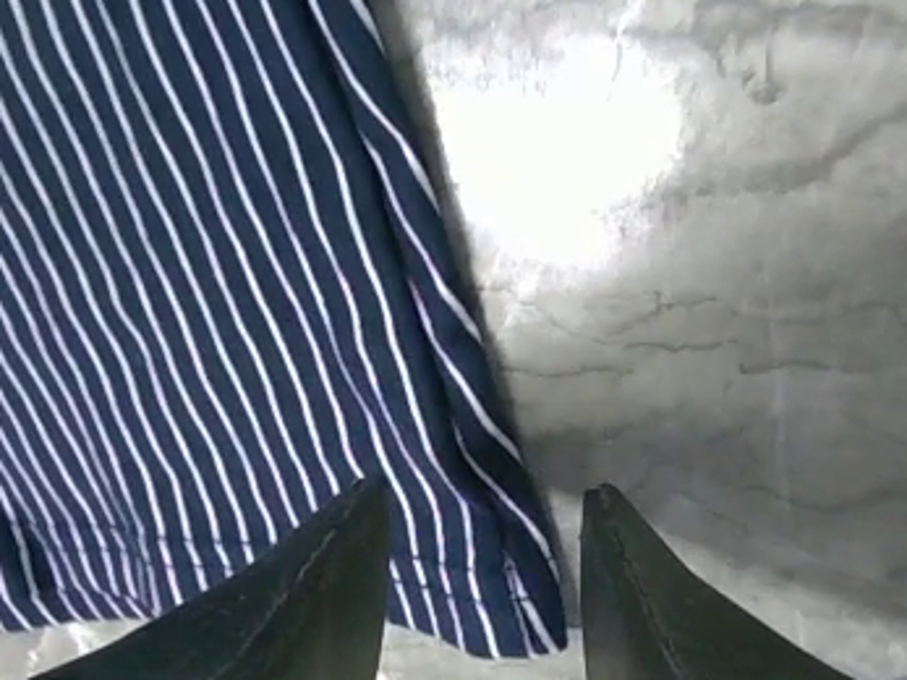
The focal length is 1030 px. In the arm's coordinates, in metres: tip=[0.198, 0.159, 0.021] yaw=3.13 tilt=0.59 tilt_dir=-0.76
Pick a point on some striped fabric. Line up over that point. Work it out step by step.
Striped fabric: at (58, 281)
Where the gripper would land: (516, 467)
Error right in the image ~ -0.091 m
Error up in the image ~ 0.016 m
Image right, in the arm's axes = (cos(yaw), sin(yaw)) = (cos(3.13), sin(3.13)) = (-1.000, 0.012)
Image up, in the arm's axes = (-sin(yaw), cos(yaw)) = (-0.012, -1.000)
Move = error right * image right + error up * image up = -0.091 * (-1.000, 0.012) + 0.016 * (-0.012, -1.000) = (0.091, -0.017) m
Target = tip + move = (0.198, 0.159) + (0.091, -0.017) = (0.289, 0.142) m
Length of the move = sqrt(0.091**2 + (-0.017)**2) = 0.093 m
Already lined up (within 0.02 m)? 0.093 >= 0.02, so no
